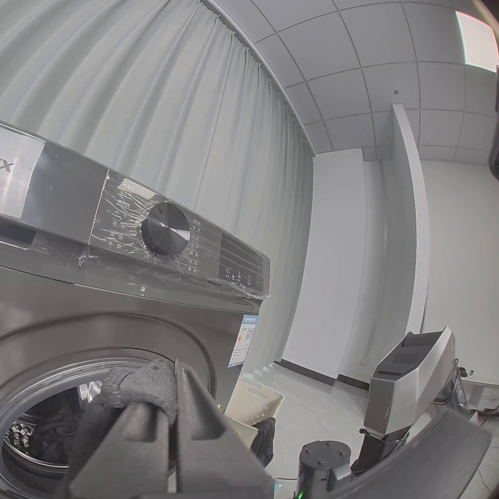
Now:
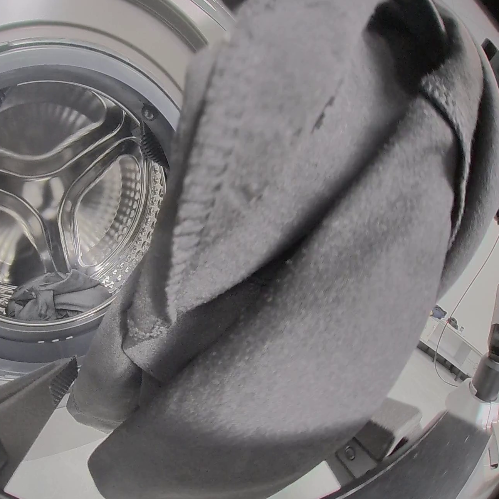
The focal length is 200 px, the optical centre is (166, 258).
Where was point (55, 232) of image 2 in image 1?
hidden
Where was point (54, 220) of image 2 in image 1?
hidden
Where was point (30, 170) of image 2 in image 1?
hidden
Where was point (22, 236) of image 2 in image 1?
hidden
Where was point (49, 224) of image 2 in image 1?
hidden
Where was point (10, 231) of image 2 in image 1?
hidden
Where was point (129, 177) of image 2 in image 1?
hidden
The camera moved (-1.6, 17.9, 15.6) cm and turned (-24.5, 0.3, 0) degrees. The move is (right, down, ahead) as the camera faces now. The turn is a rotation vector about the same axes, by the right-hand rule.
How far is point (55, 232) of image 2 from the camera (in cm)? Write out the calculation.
In image 1: hidden, so can't triangulate
Depth by eye ≈ 40.2 cm
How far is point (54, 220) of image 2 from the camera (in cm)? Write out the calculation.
In image 1: hidden, so can't triangulate
Depth by eye ≈ 38.8 cm
